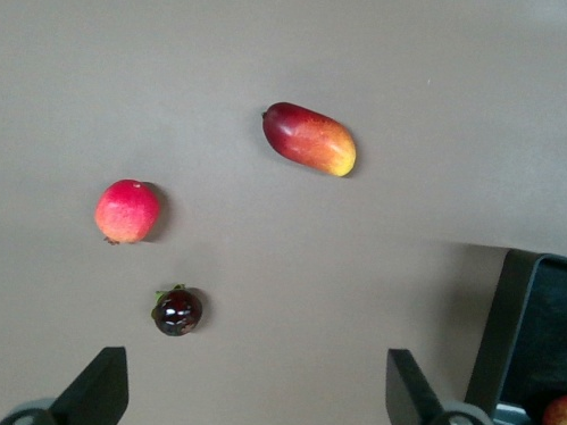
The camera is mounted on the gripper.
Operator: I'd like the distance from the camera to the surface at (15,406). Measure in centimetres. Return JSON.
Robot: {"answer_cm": 65.0}
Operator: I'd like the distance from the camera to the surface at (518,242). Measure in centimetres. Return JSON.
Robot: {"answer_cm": 53.5}
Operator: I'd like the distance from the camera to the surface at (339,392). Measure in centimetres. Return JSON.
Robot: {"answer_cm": 57.9}
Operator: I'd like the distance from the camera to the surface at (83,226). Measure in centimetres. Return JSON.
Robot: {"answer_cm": 61.4}
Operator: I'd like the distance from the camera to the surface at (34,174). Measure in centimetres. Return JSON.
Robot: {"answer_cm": 61.8}
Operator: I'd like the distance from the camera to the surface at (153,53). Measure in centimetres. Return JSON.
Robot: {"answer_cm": 58.2}
